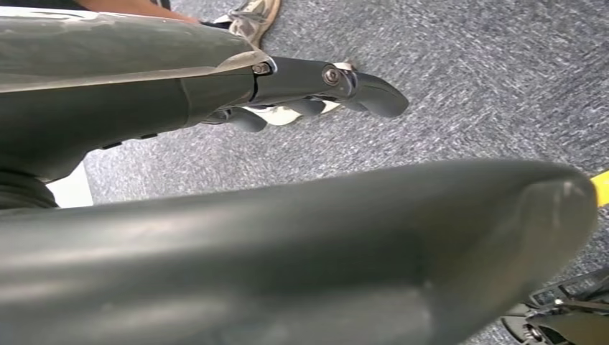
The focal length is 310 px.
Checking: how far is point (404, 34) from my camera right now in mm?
531
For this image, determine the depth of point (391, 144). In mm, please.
586
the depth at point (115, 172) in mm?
1150
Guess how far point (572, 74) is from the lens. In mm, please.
439
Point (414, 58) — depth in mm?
532
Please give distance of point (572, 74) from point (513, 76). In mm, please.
71
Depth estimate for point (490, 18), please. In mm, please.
467
